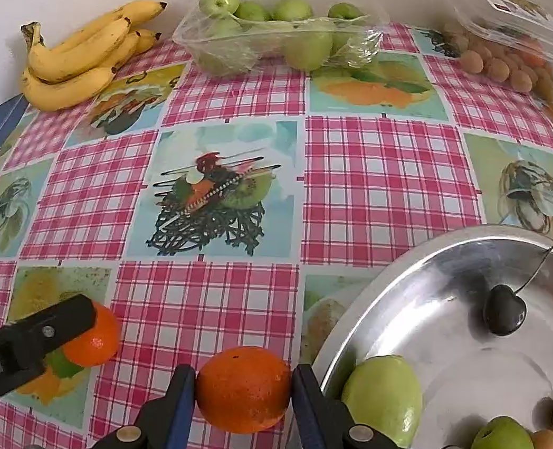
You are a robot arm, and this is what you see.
- Give the depth of the point at (232, 132) relative to the camera. Use centimetres. Round it. Answer in a sentence.
- As far as I can tell, the point at (232, 132) is 25 cm from the camera.
- How far does the camera sit from the point at (184, 95) (centimetres)? Round it. Answer in a sentence.
- The estimated depth of the point at (184, 95) from the camera is 28 cm.
- Not the pixel distance, the real one: how far is the point at (37, 54) from the point at (375, 35) (centimetres)? Round it. Answer in a sentence.
- The segment joining the point at (37, 54) and the point at (375, 35) has a length of 39 cm.
- How much distance separates the camera from the point at (507, 217) (centimetres)? Round it. Answer in a sentence.
- The estimated depth of the point at (507, 217) from the camera is 18 cm.
- Please give distance of the point at (384, 161) from the point at (232, 132). Use centimetres. Round it. Reply in plain English.
- Straight-line distance, the point at (384, 161) to the point at (232, 132): 11 cm.
- distance from camera to the point at (384, 161) (centimetres)? Round it. Answer in a sentence.
- The range from the camera to the point at (384, 161) is 22 cm.
- What is the depth value of the point at (121, 247) (centimetres)? Round it. Answer in a sentence.
- The camera sees the point at (121, 247) at a depth of 21 cm.
